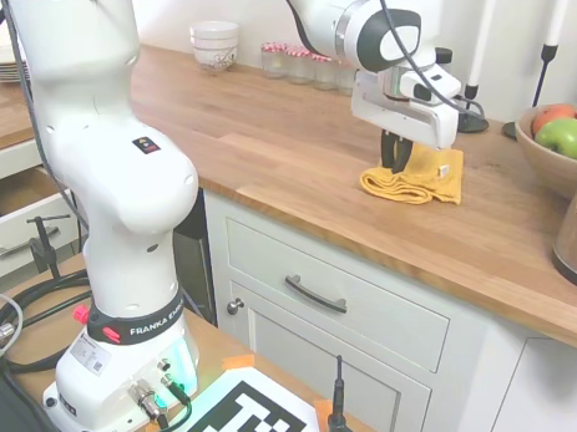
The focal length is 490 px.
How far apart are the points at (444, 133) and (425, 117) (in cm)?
4.1
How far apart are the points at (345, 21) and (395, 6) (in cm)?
6.9
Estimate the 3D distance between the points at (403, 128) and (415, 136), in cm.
2.6
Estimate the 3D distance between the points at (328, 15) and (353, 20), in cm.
5.2
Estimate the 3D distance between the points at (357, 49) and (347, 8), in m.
0.065
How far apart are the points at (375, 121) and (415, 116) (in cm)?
8.4
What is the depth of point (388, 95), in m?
0.793
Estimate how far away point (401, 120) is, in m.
0.803
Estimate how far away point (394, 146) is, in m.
0.848
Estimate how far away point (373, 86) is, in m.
0.824
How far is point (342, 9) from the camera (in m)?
0.684
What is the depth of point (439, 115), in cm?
73.5
